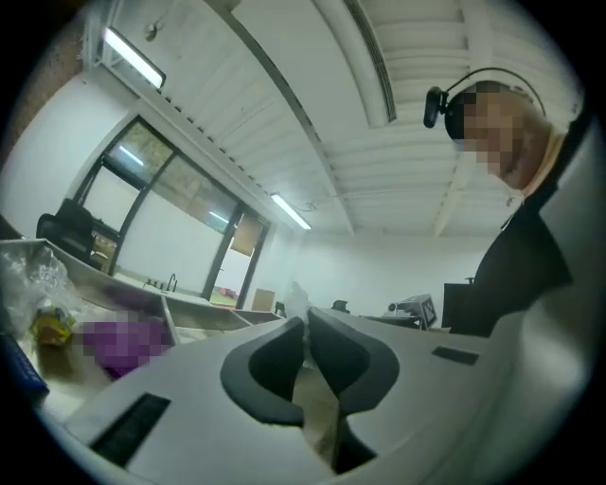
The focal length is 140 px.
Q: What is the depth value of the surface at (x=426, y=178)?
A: Roughly 151.0 cm from the viewpoint.
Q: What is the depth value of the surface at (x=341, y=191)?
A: Roughly 228.9 cm from the viewpoint.
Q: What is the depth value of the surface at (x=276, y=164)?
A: Roughly 205.3 cm from the viewpoint.
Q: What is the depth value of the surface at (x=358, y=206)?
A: Roughly 252.0 cm from the viewpoint.
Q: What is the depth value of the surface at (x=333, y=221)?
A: Roughly 313.1 cm from the viewpoint.
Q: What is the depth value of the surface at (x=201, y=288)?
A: Roughly 216.8 cm from the viewpoint.
